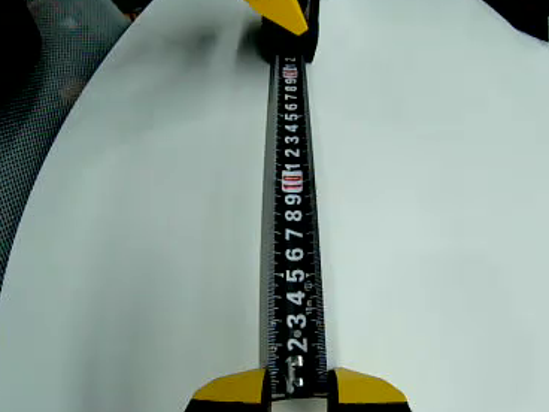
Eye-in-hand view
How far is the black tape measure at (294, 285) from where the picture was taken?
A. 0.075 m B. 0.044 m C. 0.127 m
C
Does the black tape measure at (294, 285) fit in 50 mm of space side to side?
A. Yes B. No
A
